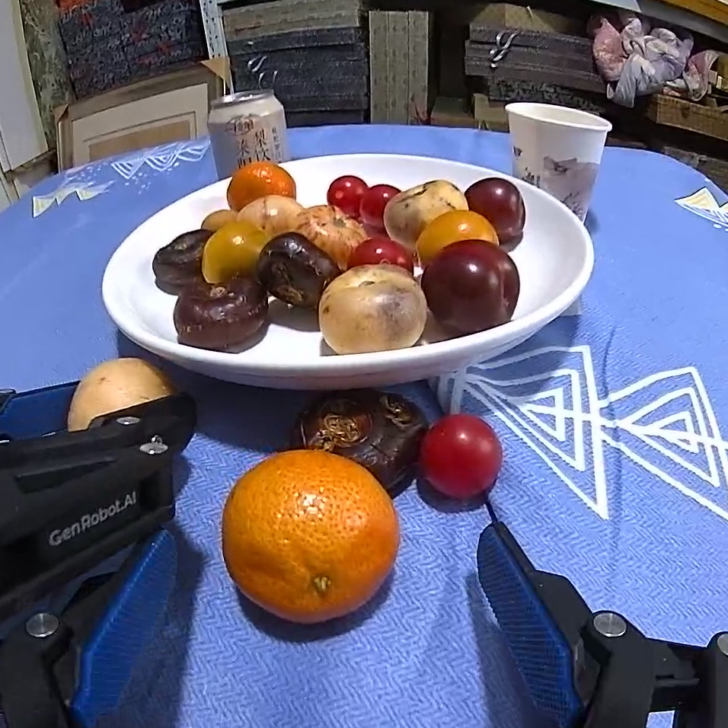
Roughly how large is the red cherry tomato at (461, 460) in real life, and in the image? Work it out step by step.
Real size ≈ 2.7 cm
Edge pixels: (461, 414), (461, 499)
Size in the image = 499 - 414 = 85 px
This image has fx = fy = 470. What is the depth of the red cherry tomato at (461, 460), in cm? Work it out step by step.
Distance from the camera = focal length · real size / size in the image = 470 · 2.7 / 85 = 14.9 cm
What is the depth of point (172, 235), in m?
0.274
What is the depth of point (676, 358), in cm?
18.5
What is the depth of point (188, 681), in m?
0.116
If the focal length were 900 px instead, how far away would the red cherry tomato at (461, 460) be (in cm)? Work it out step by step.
Distance from the camera = focal length · real size / size in the image = 900 · 2.7 / 85 = 28.6 cm
